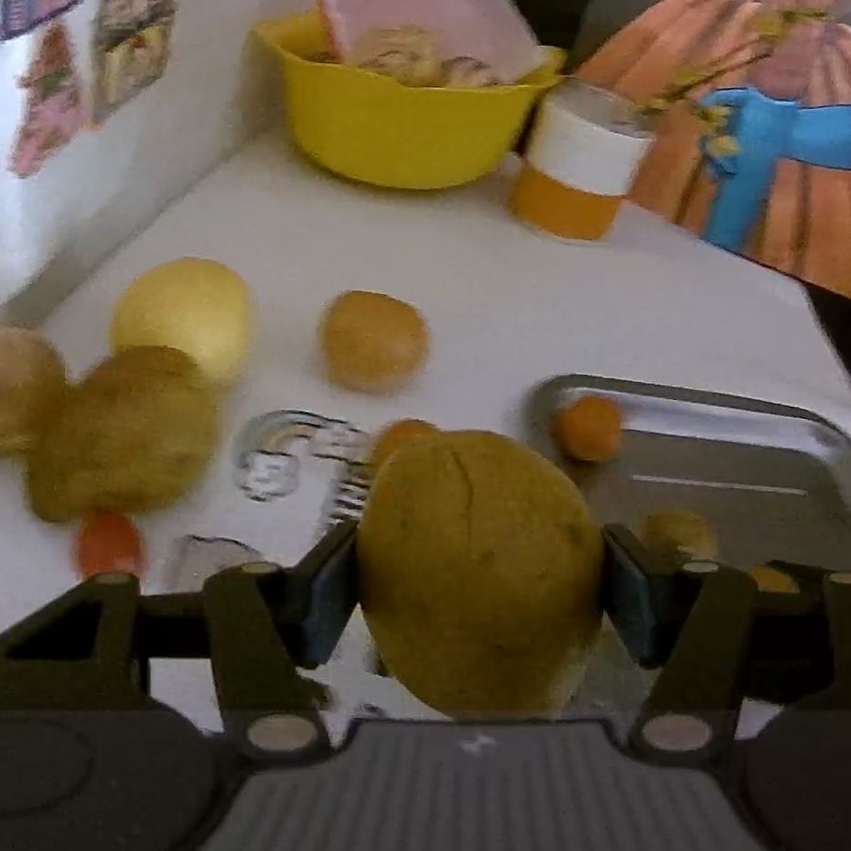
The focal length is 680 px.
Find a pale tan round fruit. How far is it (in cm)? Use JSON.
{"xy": [2, 381], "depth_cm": 17.9}
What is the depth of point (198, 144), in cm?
38.4
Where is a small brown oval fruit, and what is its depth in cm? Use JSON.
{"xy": [375, 337], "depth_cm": 27.5}
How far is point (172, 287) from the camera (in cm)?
23.0
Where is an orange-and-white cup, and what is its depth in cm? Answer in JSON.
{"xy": [587, 148], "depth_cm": 43.2}
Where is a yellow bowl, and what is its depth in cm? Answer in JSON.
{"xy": [380, 132], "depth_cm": 40.0}
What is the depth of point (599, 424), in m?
0.291
